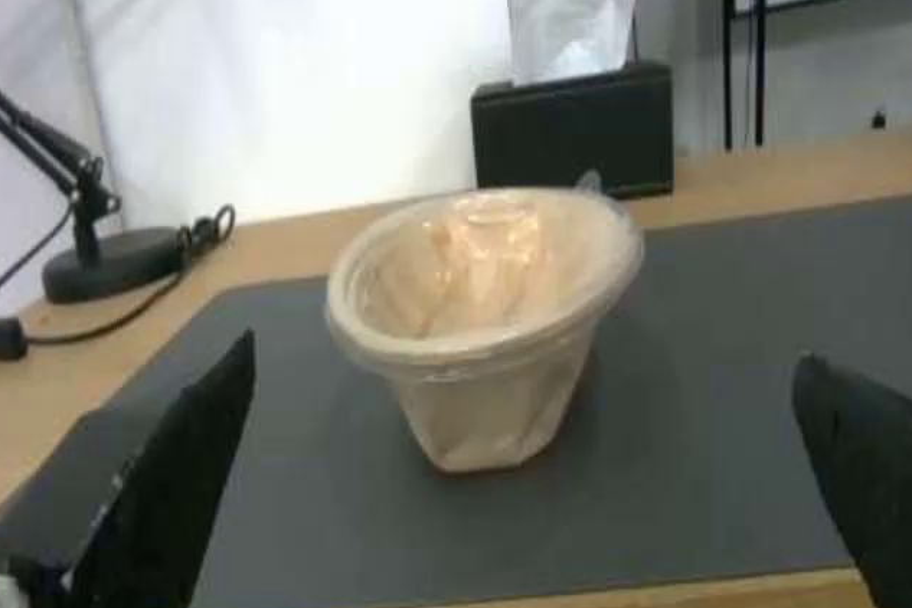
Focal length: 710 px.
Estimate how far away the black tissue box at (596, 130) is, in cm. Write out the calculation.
Actual size ~ 19.2 cm
Edges: (473, 135), (672, 128)
Apparent size = sqrt((672 - 473)**2 + (135 - 128)**2) = 199 px
Distance = focal length * actual size / apparent size = 710 * 19.2 / 199 = 68.5 cm
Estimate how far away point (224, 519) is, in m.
0.335
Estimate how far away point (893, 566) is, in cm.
9.9
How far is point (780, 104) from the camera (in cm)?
287.1
